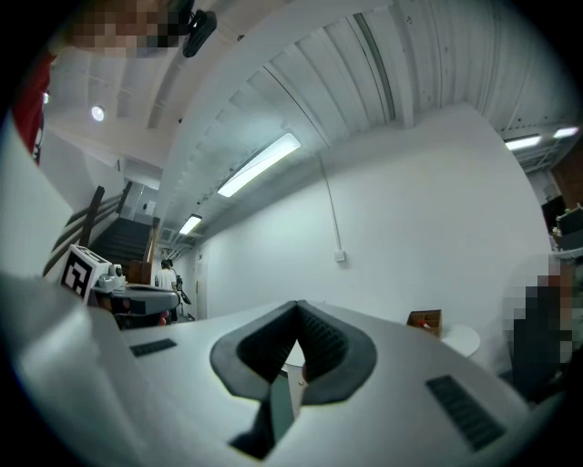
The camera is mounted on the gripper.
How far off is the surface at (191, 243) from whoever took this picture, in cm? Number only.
393.1
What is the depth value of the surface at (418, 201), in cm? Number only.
85.4
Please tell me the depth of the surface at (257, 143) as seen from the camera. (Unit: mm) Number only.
1378
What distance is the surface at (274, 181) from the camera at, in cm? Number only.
197.8
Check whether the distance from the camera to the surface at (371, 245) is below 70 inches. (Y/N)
Y.
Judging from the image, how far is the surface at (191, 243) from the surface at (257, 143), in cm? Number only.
419.4
